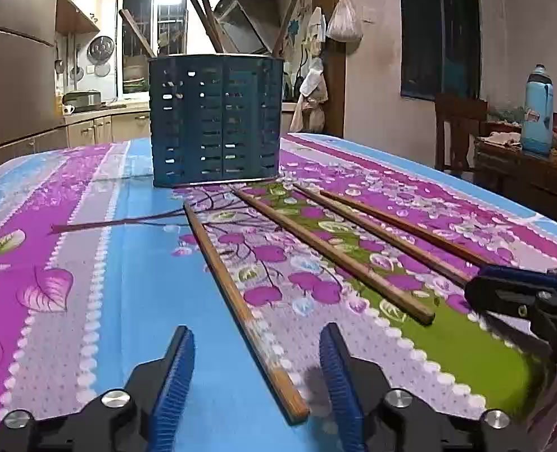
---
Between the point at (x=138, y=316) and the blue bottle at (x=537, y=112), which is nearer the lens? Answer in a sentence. Of the blue bottle at (x=537, y=112) and the point at (x=138, y=316), the lower depth value goes to the point at (x=138, y=316).
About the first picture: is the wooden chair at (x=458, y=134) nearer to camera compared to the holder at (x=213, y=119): nope
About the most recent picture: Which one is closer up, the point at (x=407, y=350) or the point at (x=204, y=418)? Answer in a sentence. Depth-wise, of the point at (x=407, y=350) and the point at (x=204, y=418), the nearer is the point at (x=204, y=418).
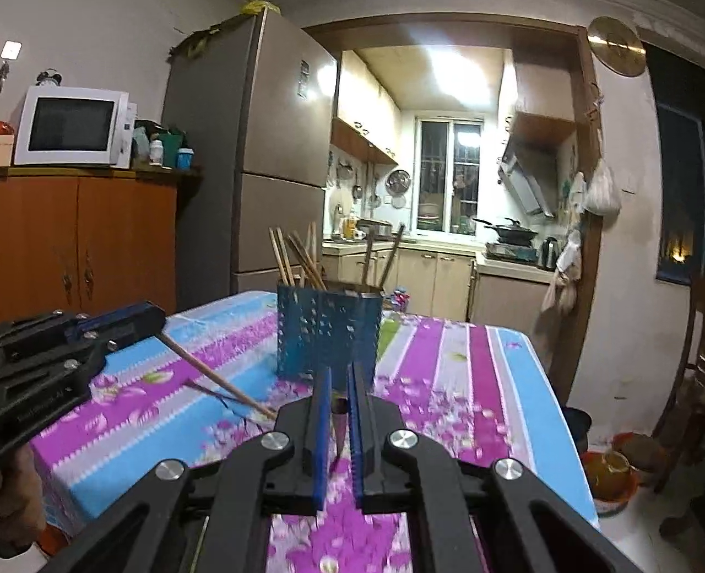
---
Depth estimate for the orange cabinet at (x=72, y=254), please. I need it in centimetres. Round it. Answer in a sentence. The scene depth at the orange cabinet at (x=72, y=254) is 73 cm.
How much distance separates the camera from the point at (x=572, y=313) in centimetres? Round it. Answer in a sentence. Along the camera's viewing axis, the point at (x=572, y=313) is 142 cm out.
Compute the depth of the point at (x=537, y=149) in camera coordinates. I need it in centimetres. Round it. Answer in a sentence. The distance between the camera and the point at (x=537, y=149) comes out to 202 cm.
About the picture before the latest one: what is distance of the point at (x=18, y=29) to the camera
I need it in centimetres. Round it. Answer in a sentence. The point at (x=18, y=29) is at a depth of 72 cm.
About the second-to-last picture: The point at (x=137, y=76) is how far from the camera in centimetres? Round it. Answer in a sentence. From the lens, the point at (x=137, y=76) is about 323 cm away.
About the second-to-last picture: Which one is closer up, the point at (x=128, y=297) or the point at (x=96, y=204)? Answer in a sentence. The point at (x=128, y=297) and the point at (x=96, y=204) differ in depth, and the closer of them is the point at (x=128, y=297).
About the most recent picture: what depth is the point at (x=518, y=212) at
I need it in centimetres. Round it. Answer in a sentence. The camera is separated from the point at (x=518, y=212) by 319 cm.
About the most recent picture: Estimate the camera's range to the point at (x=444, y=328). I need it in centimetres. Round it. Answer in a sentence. Relative to the camera, the point at (x=444, y=328) sits at a depth of 76 cm.
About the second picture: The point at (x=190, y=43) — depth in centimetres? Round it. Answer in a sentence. The picture puts the point at (x=190, y=43) at a depth of 111 cm.
